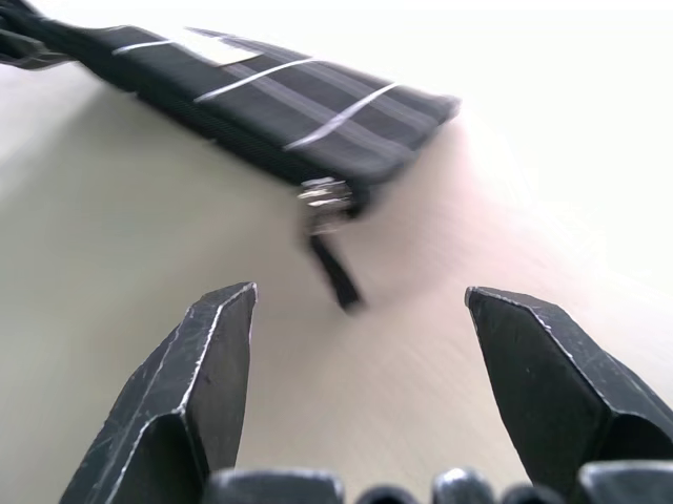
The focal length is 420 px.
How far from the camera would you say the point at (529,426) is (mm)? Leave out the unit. 73
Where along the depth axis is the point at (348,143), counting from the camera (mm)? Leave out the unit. 164
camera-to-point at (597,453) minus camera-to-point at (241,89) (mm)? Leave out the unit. -135
